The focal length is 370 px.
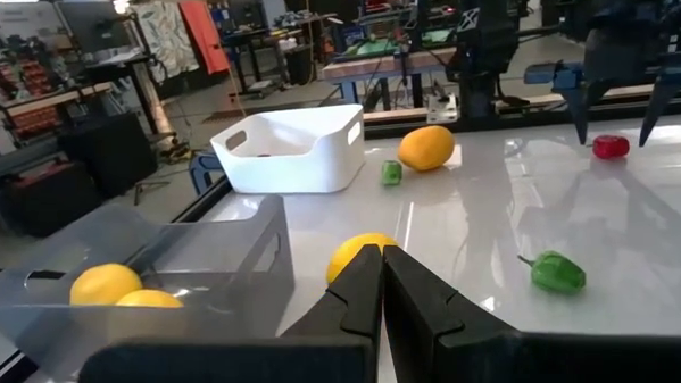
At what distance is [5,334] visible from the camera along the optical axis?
25.5 centimetres

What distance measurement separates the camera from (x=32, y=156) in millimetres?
2899

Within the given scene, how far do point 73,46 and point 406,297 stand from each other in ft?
14.039

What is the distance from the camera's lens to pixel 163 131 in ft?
12.613

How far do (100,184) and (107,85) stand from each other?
100.8 centimetres

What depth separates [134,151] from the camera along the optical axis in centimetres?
325.5

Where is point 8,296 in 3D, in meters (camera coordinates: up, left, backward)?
(-0.077, 0.243, -0.272)

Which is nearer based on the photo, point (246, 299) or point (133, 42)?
point (246, 299)

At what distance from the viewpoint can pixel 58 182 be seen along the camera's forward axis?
2728 millimetres

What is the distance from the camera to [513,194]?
0.397 m

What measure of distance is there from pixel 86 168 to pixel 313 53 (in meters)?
3.081

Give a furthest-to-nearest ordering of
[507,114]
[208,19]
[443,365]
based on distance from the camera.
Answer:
[208,19] → [507,114] → [443,365]

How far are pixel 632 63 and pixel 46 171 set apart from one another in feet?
11.444

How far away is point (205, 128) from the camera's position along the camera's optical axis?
13.613 ft

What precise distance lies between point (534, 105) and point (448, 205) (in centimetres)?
31.2

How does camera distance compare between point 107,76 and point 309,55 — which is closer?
point 107,76

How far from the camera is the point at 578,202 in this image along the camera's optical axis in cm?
36.1

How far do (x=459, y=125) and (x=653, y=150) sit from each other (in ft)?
0.833

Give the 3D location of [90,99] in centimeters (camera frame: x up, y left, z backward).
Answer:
(81.8, 222.3, -332.6)

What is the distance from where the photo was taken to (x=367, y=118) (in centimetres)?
71.8

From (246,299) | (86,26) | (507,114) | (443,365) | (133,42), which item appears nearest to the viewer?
(443,365)

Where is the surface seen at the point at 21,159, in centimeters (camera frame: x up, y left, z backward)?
(23.9, 241.3, -282.8)

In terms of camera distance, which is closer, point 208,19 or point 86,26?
point 86,26
